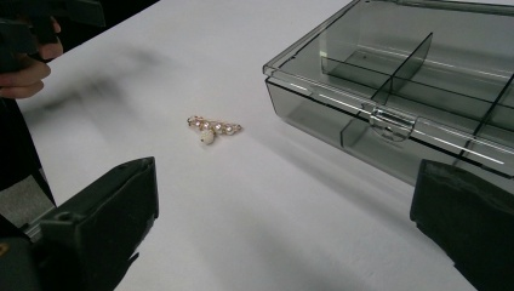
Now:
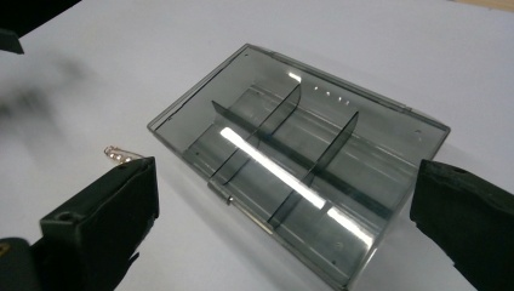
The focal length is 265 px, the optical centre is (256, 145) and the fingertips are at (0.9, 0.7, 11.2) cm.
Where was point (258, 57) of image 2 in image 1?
[377, 7]
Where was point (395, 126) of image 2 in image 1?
out of view
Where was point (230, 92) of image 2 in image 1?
[339, 52]
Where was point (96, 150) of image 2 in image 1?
[175, 123]
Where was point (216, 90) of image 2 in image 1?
[330, 42]
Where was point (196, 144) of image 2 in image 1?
[300, 110]
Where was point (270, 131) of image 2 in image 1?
[397, 88]
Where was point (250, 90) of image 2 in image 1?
[356, 54]
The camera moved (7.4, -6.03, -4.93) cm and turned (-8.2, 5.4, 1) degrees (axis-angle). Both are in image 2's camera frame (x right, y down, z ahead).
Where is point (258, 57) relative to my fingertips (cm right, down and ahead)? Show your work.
In image 1: (377, 7)
Lens distortion: small
Corrected for the turn = (377, 7) rotated by (8.2, -5.4, -1) degrees = (354, -41)
Disparity in y = -41 - 57 = -98 px
Pixels from centre = -41 - 145 = -186 px
Depth = (focal length * move down - pixels from centre * move ahead) / disparity = (265 * (-6.03) - (-186) * (-4.93)) / (-98) = (-1597.95 - 916.98) / (-98) = -2514.93 / (-98) = 25.7 cm
Right of the camera = (x - centre x) * depth / focal length = (258 - 256) * 25.7 / 265 = 0.2 cm
Down from the camera = (y - centre y) * depth / focal length = (57 - 145) * 25.7 / 265 = -8.5 cm
From the fingertips = (right, down, depth) - fingertips = (0.2, -8.5, 25.7) - (0.9, 0.7, 11.2) = (-0.7, -9.2, 14.5) cm
Between the fingers? no
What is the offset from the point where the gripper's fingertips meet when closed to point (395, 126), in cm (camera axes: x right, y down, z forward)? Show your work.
In image 1: out of view, so can't triangulate
Depth ~ 22.6 cm
Right of the camera = (x - centre x) * depth / focal length = (395 - 256) * 22.6 / 265 = 11.9 cm
Down from the camera = (y - centre y) * depth / focal length = (126 - 145) * 22.6 / 265 = -1.6 cm
From the fingertips = (right, down, depth) - fingertips = (11.9, -1.6, 22.6) - (0.9, 0.7, 11.2) = (11.0, -2.3, 11.4) cm
Between the fingers? no
